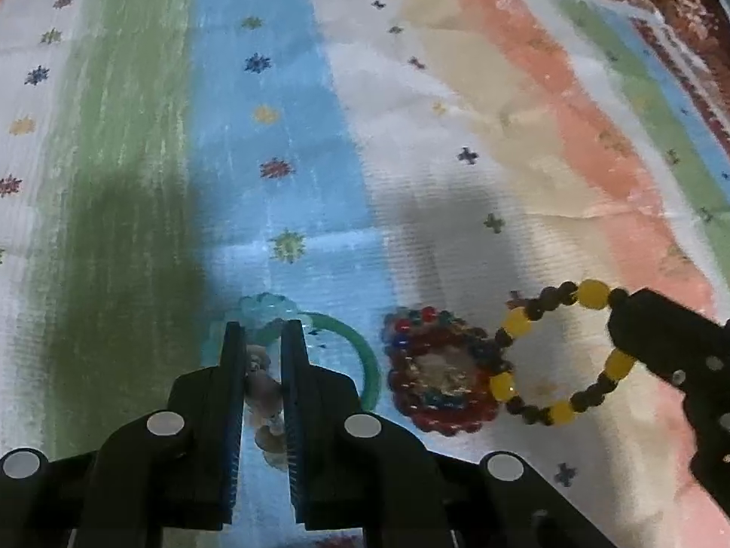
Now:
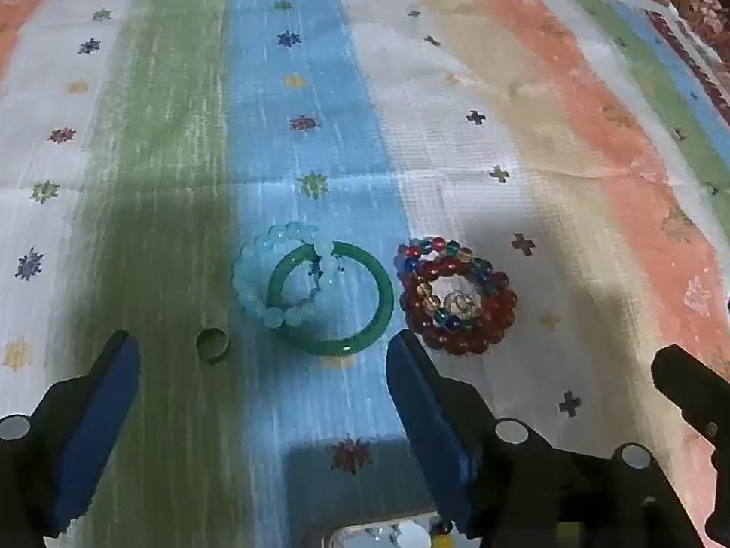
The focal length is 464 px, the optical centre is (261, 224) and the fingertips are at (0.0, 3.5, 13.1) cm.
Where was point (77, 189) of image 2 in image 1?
[23, 255]
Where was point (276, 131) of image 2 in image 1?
[245, 179]
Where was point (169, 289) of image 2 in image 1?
[131, 376]
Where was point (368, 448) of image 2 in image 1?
[354, 542]
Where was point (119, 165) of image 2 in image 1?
[69, 224]
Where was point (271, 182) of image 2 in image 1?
[240, 244]
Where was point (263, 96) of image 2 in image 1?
[230, 134]
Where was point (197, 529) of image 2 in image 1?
out of view
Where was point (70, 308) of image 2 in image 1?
[22, 400]
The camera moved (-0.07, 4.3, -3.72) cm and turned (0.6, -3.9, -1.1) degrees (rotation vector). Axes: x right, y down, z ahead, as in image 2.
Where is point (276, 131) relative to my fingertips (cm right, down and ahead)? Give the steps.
In image 1: (245, 179)
Lens distortion: small
Without the rotation = (245, 179) rotated by (-0.6, 3.9, 1.1) degrees = (277, 184)
Disparity in y = 184 - 131 = 53 px
Pixels from centre = 184 - 224 = -40 px
Depth = (focal length × move down - pixels from centre × move ahead) / disparity = (464 × 4.3 - (-40) × (-3.72)) / 53 = (1995.2 - 148.8) / 53 = 1846.4 / 53 = 34.8 cm
Right of the camera = (x - centre x) × depth / focal length = (276 - 261) × 34.8 / 464 = 1.1 cm
Down from the camera = (y - centre y) × depth / focal length = (131 - 224) × 34.8 / 464 = -7.0 cm
Offset = (right, down, depth) - fingertips = (1.1, -7.0, 34.8) - (0.0, 3.5, 13.1) = (1.1, -10.5, 21.7) cm
If I closed now, would that point be between the fingertips? no
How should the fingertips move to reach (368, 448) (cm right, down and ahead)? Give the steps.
In image 1: (354, 542)
Lens distortion: too large to triangulate
Depth by eye ≈ 22.0 cm
Right of the camera ≈ 5.6 cm
Down from the camera ≈ 11.8 cm
Offset = (right, down, depth) - fingertips = (5.6, 11.8, 22.0) - (0.0, 3.5, 13.1) = (5.6, 8.3, 8.9) cm
If I closed now, would that point be between the fingertips? no
